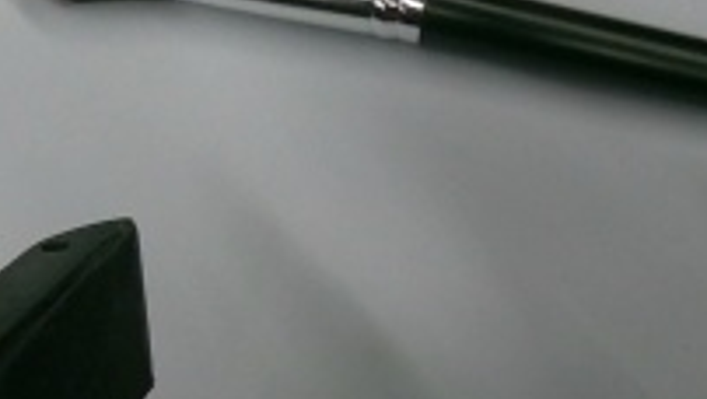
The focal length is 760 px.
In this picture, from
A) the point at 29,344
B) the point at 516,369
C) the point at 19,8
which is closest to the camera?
the point at 29,344

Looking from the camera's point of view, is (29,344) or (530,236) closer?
(29,344)

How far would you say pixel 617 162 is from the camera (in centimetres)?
13.5

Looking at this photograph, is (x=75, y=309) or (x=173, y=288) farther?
(x=173, y=288)

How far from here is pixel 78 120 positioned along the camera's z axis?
0.143 meters

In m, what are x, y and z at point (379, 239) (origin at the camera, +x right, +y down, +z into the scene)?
(0.005, 0.007, 0.135)

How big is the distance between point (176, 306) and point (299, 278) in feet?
0.072

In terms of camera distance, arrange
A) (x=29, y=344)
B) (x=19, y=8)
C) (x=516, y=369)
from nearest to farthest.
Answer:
(x=29, y=344) < (x=516, y=369) < (x=19, y=8)

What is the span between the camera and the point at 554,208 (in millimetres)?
134

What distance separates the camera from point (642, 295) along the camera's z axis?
13.0 centimetres

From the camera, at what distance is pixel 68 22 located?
14.8 cm

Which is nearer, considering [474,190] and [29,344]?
[29,344]

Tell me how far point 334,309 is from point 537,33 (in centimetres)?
5.9

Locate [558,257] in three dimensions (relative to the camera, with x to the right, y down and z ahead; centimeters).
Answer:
(3.6, 1.0, 13.2)

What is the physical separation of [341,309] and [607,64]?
0.063 m

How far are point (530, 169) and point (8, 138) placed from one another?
95 millimetres

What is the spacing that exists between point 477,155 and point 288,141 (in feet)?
0.113

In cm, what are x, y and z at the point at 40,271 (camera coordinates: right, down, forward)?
(-3.3, 0.8, 8.1)

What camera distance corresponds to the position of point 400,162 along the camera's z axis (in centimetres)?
13.8

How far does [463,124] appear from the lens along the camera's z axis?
0.139 m

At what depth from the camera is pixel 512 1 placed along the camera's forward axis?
0.434 feet

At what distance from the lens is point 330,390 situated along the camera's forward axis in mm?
130

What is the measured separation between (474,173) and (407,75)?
22mm
